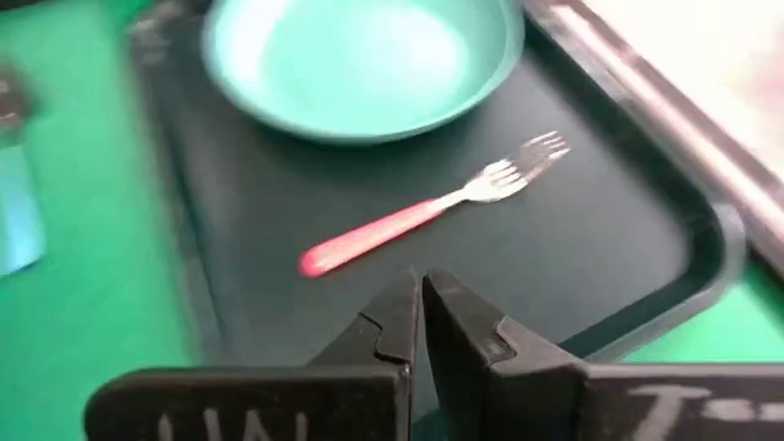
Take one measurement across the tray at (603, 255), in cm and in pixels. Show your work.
True size ≈ 37.8 cm
Edge pixels: (166, 185), (686, 174)
Size in pixels = √((686 − 166)² + (185 − 174)²) = 520 px
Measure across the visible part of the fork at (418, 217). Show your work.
True size ≈ 22.4 cm
Edge pixels: (303, 274), (566, 145)
Size in pixels = √((566 − 303)² + (274 − 145)²) = 293 px
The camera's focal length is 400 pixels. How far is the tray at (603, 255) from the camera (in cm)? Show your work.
Distance = focal length × true size ÷ size in pixels = 400 × 37.8 ÷ 520 = 29.1 cm
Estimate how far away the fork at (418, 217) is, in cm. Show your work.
Distance = focal length × true size ÷ size in pixels = 400 × 22.4 ÷ 293 = 30.6 cm
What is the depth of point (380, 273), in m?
0.27
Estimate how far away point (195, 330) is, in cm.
25.4
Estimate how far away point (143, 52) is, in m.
0.36
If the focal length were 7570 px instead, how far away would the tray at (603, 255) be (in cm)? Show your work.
Distance = focal length × true size ÷ size in pixels = 7570 × 37.8 ÷ 520 = 550.3 cm
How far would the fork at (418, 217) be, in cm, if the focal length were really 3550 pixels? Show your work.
Distance = focal length × true size ÷ size in pixels = 3550 × 22.4 ÷ 293 = 271.4 cm
